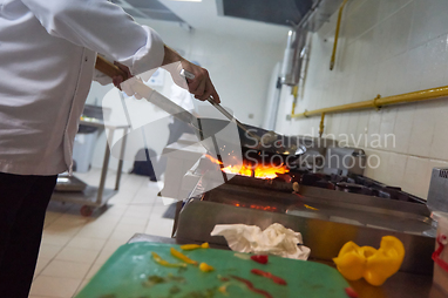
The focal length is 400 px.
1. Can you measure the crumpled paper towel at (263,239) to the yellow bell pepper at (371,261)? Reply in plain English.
The straight-line distance between the crumpled paper towel at (263,239) and the yellow bell pepper at (371,261) is 166 millimetres.
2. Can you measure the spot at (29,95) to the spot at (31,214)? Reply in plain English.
The straight-line distance between the spot at (29,95) and the spot at (31,214) is 275 millimetres.
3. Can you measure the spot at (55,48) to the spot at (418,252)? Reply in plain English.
The straight-line distance between the spot at (55,48) and the spot at (418,252) is 767 millimetres.
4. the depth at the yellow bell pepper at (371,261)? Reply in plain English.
The yellow bell pepper at (371,261) lies at roughly 585 millimetres from the camera.
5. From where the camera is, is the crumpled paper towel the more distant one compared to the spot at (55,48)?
No
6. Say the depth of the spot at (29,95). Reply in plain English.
Seen from the camera, the spot at (29,95) lies at a depth of 754 millimetres.
